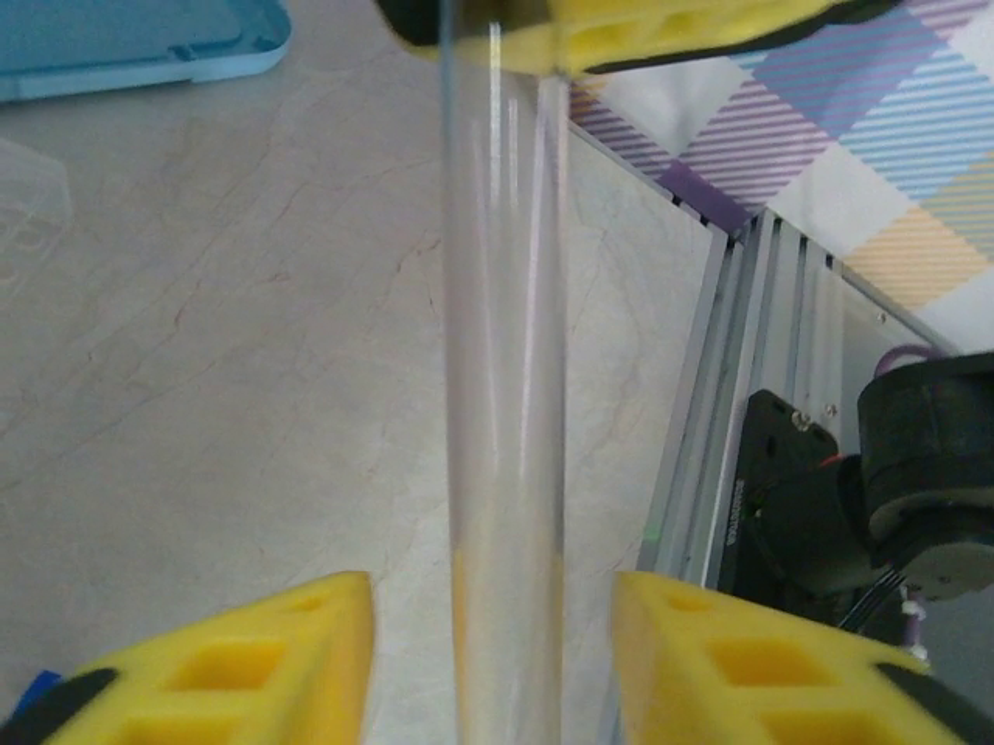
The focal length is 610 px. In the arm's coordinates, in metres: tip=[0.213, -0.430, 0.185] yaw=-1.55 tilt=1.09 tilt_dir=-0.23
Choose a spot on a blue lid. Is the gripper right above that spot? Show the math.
Blue lid: pixel (64, 47)
Spot straight below the gripper: (299, 701)
Offset right in the image ≈ -0.161 m
Offset up in the image ≈ 0.277 m
Image right, in the arm's axes = (cos(yaw), sin(yaw)) = (cos(-1.55), sin(-1.55)) = (0.021, -1.000)
Image up, in the arm's axes = (-sin(yaw), cos(yaw)) = (1.000, 0.021)
Move = offset right × image right + offset up × image up = -0.161 × (0.021, -1.000) + 0.277 × (1.000, 0.021) = (0.274, 0.167) m
New position = tip + move = (0.213, -0.430) + (0.274, 0.167) = (0.487, -0.263) m
Distance to move = √(0.274² + 0.167²) = 0.321 m
Lined up (within 0.02 m)? 0.321 ≥ 0.02, so no
